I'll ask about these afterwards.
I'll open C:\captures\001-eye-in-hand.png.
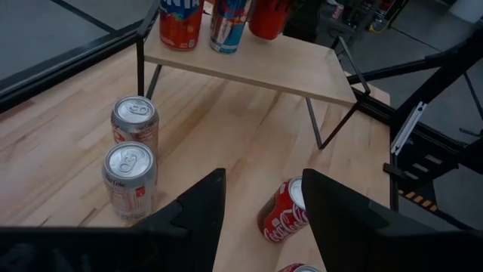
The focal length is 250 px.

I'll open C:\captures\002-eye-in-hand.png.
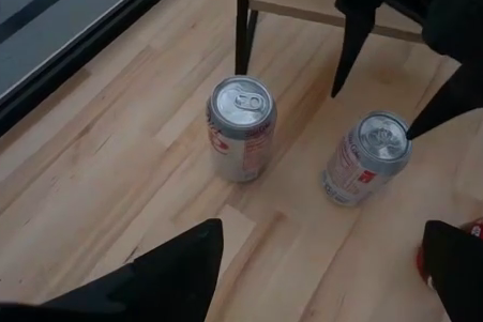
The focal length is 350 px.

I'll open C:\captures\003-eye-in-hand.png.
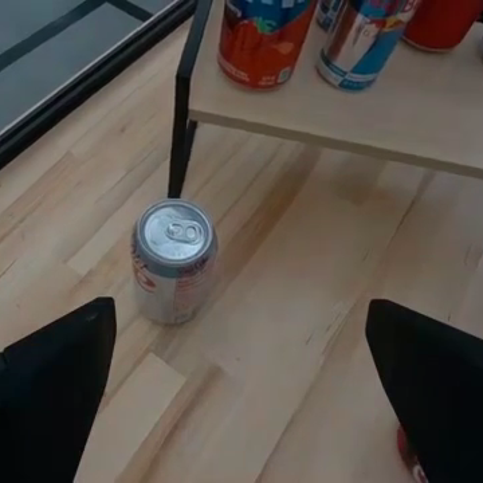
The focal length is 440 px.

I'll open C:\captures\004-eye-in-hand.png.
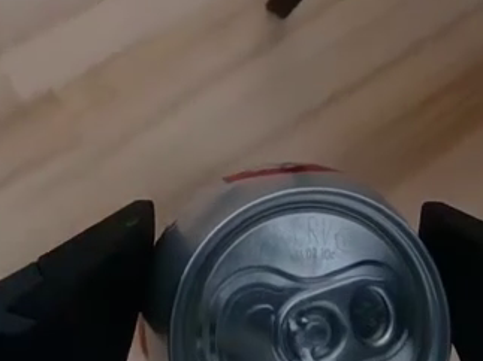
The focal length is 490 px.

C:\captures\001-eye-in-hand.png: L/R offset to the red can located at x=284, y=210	Right 4.6cm.
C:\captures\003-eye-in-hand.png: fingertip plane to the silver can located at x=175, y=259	18.7cm.
